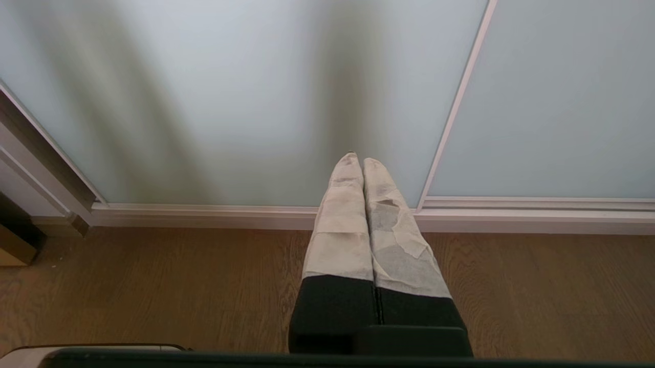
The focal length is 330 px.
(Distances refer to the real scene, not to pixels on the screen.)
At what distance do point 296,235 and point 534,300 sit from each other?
2.192 ft

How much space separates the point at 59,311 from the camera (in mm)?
798

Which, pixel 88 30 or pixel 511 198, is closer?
pixel 88 30

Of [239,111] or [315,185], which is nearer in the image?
[239,111]

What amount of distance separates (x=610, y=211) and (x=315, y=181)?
84.9cm

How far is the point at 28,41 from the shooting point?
54.2 centimetres

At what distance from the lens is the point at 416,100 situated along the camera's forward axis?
0.63 m

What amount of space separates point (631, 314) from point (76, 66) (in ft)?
4.56

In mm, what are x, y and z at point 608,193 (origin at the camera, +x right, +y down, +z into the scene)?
(758, 20, 887)

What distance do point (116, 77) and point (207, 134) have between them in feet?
0.62

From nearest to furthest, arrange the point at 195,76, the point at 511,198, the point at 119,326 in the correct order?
the point at 195,76 → the point at 119,326 → the point at 511,198

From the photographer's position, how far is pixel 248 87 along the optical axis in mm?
611

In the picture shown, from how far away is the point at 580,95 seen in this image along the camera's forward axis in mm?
625

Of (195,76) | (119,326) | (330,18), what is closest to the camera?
(330,18)

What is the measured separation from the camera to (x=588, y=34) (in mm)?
533

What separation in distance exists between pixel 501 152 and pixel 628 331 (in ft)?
1.95

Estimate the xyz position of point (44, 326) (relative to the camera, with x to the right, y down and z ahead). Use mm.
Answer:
(-675, 333, 776)

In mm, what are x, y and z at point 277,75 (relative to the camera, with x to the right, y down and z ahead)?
(-93, -198, 591)

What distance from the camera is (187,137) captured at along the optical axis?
2.318ft

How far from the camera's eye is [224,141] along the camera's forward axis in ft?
2.35

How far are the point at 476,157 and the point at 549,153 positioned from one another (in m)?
0.17

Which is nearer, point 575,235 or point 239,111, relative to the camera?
point 239,111

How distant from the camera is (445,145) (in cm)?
72.3
